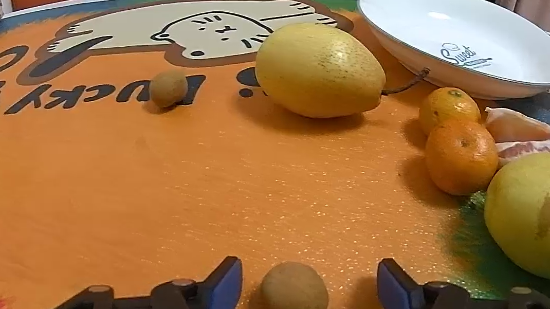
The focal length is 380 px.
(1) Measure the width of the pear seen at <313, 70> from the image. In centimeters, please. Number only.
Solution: 5.7
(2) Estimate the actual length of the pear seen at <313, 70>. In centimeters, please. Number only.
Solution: 8.2
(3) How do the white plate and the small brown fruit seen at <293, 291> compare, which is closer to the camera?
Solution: small brown fruit
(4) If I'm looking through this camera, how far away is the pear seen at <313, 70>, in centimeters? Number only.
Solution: 21.5
